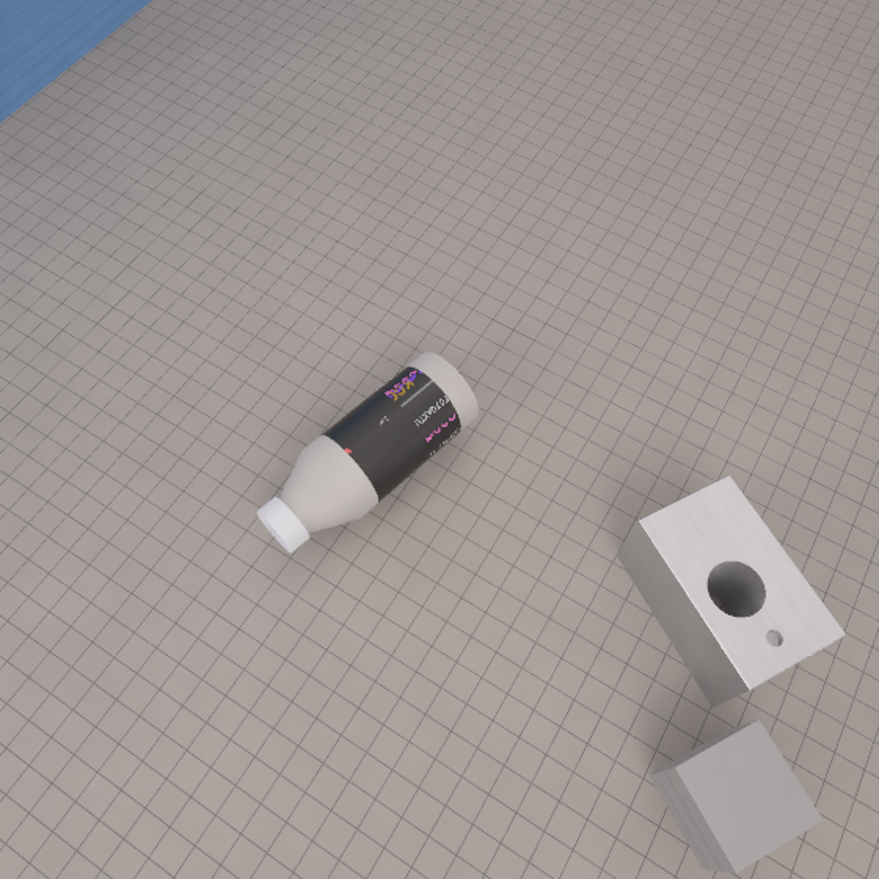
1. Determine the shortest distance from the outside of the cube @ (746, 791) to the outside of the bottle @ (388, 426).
around 20.1 centimeters
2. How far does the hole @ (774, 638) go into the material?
around 0.5 centimeters
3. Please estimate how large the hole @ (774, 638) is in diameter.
around 0.8 centimeters
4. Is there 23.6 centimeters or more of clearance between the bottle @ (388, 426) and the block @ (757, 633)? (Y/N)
N
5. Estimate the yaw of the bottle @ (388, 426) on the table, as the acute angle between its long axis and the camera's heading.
around 45°
